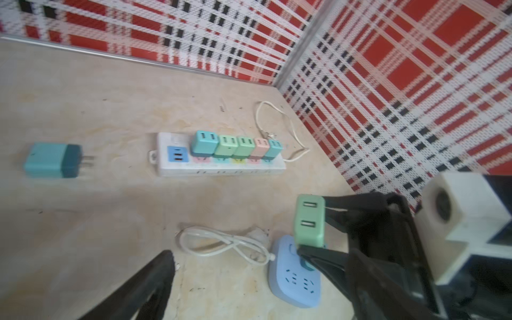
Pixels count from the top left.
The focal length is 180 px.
Drawing a vertical line through the light blue socket block at (x=294, y=282), how many of the teal adapter at (x=54, y=160) and the light blue socket block at (x=294, y=282) lie strictly to its right in the picture: one or none? Answer: none
In a left-right mirrored copy of the photo, which side of the teal adapter at (x=54, y=160) is the square white power strip at (x=182, y=164) on, right or left? Answer: left
